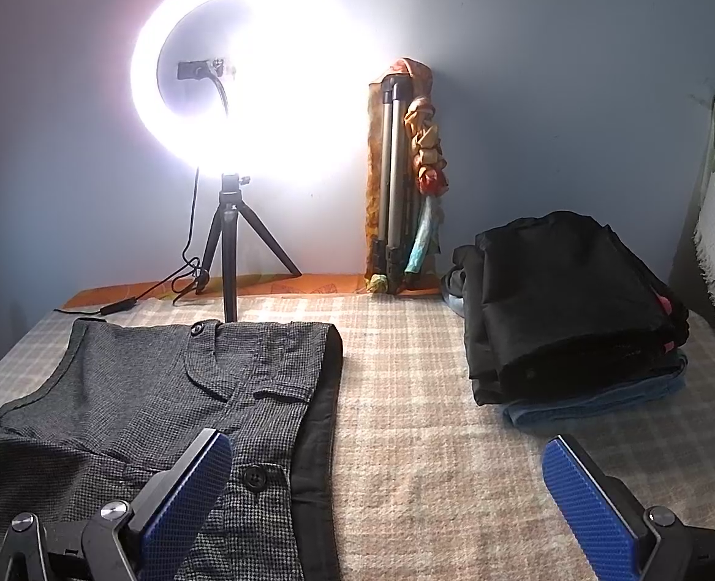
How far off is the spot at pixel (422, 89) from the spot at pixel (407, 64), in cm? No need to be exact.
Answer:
4 cm.
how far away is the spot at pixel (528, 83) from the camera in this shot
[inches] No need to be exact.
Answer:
17 in.
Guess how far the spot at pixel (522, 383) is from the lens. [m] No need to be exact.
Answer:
0.27 m.
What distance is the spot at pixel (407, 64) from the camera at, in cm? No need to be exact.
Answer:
42 cm.
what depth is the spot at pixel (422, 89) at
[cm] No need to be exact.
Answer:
43 cm.
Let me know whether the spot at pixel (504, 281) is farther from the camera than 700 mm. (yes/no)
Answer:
No.
